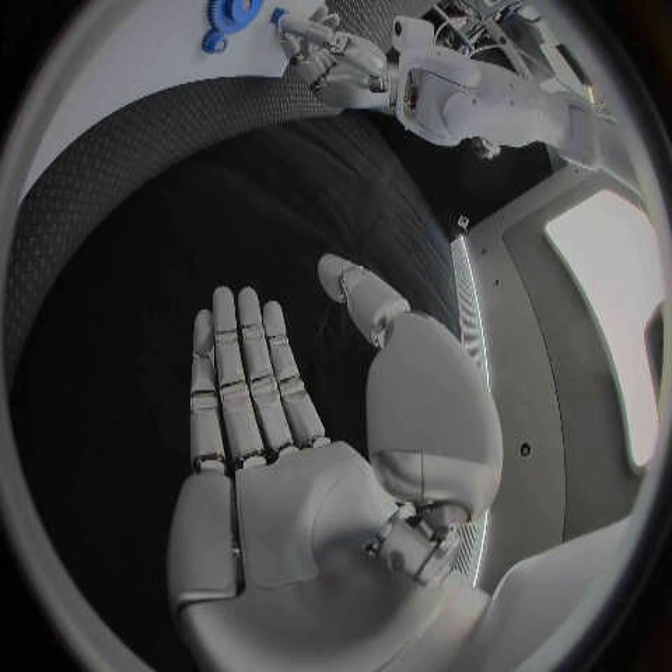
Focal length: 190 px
please estimate depth for the spot at pixel (x=300, y=329) -> 26.2 inches
